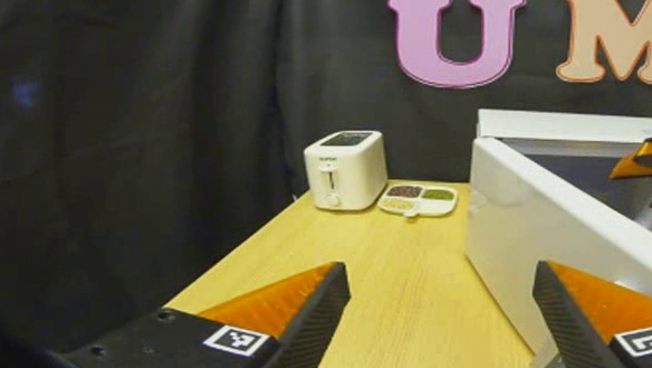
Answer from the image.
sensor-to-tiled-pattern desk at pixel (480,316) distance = not in this picture
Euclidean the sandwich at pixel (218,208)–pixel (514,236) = not in this picture
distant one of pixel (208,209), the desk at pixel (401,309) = pixel (208,209)
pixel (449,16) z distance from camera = 0.666 meters
